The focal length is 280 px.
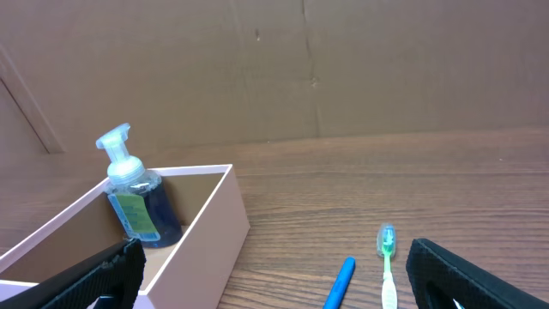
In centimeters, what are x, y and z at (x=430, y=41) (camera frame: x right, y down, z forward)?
(28.3, -20.0, 49.4)

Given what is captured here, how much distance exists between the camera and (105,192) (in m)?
0.38

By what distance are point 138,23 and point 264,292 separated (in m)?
0.61

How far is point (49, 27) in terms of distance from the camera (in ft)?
2.21

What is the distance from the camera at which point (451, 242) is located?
0.31 meters

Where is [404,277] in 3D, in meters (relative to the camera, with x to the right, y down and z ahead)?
(0.136, 0.127, 0.283)

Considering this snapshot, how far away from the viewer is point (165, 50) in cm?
62.6

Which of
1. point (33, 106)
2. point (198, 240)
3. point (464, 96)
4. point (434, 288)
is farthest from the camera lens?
point (33, 106)

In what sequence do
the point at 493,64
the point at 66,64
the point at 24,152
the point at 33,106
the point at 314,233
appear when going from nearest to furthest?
the point at 314,233, the point at 493,64, the point at 66,64, the point at 33,106, the point at 24,152

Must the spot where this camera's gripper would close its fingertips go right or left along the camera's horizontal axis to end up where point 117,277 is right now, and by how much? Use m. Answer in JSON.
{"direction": "left", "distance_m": 0.046}

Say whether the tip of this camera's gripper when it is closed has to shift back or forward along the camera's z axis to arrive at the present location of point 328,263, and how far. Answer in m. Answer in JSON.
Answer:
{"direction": "forward", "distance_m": 0.221}

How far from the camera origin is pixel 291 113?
24.54 inches

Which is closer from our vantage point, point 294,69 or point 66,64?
point 294,69

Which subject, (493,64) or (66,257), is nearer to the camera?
(66,257)

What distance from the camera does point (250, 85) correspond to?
2.020 feet

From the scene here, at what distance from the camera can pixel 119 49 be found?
0.65 m

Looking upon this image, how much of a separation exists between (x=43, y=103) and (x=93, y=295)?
96.7 cm

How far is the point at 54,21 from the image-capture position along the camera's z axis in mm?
662

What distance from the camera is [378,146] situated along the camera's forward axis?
548mm

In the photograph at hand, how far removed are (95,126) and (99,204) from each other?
52.2cm

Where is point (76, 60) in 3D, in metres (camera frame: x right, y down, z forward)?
(-0.495, -0.235, 0.698)

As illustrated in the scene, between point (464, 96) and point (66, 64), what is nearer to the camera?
point (464, 96)

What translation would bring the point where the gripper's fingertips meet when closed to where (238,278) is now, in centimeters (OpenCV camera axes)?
(-3.9, 11.0, 22.5)

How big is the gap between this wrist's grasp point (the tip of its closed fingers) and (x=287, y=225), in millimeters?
300

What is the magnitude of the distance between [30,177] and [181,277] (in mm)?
770

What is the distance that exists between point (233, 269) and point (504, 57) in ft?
1.84
